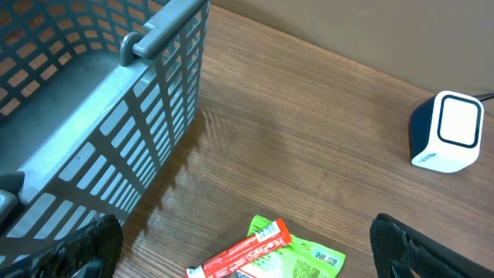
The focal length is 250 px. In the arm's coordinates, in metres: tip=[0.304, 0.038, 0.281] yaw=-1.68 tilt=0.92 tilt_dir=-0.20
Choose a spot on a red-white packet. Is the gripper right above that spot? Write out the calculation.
Red-white packet: pixel (272, 238)
Where the gripper would land: (220, 253)
Gap right in the picture: about 0.067 m
Gap up in the picture: about 0.019 m
Picture right, in the arm's axes = (cos(yaw), sin(yaw)) = (cos(-1.68), sin(-1.68)) = (-0.109, -0.994)
Picture up, in the arm's axes = (-sin(yaw), cos(yaw)) = (0.994, -0.109)
Move = gap right * picture right + gap up * picture up = 0.067 * (-0.109, -0.994) + 0.019 * (0.994, -0.109) = (0.012, -0.069) m
Target = tip + move = (0.304, 0.038) + (0.012, -0.069) = (0.316, -0.031) m
Length of the move = sqrt(0.012^2 + (-0.069)^2) = 0.070 m
Lined up (within 0.02 m)? 0.070 >= 0.02, so no
